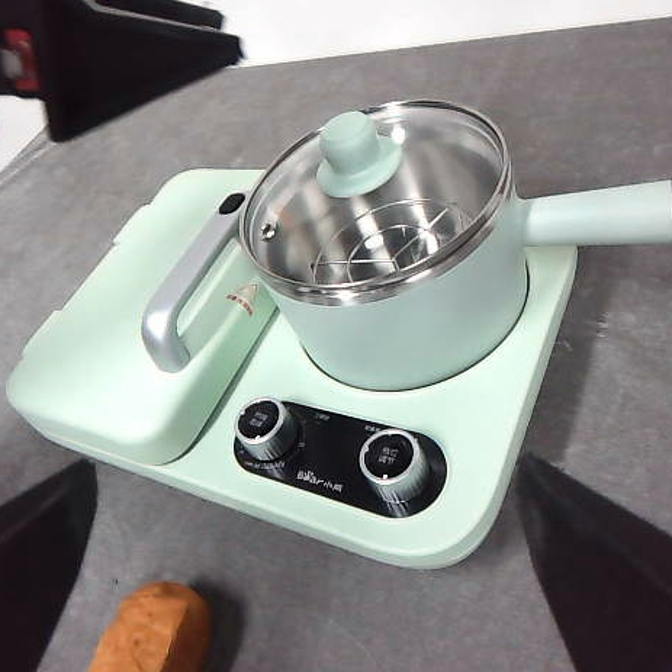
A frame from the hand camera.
Does the lid located at (370, 208) appear on the left or right relative to the tool tip? right
How far does the hand have to reach forward to get level with the lid located at (370, 208)? Give it in metres. Number only. 0.260
